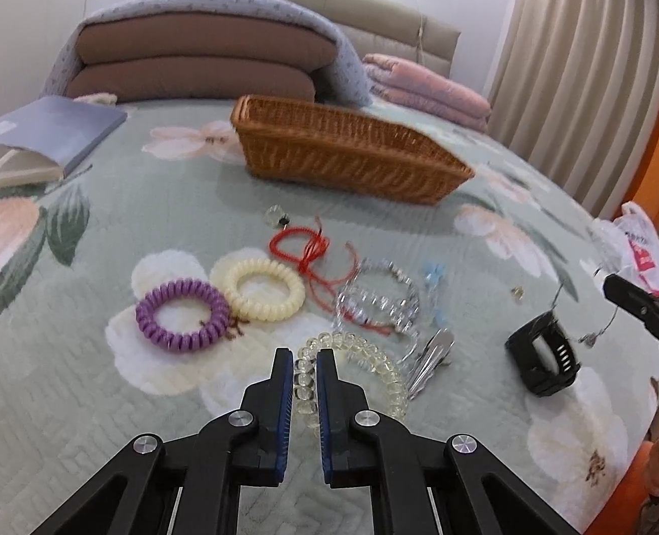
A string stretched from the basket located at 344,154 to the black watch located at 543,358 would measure 25.6 cm.
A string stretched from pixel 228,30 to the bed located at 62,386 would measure 73.6 cm.
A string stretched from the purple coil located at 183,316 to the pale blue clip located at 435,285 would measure 19.1 cm.
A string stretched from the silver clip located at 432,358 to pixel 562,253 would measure 42.5 cm.
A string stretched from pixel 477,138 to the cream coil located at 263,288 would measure 133.6 cm.
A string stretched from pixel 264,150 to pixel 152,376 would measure 23.1 cm.
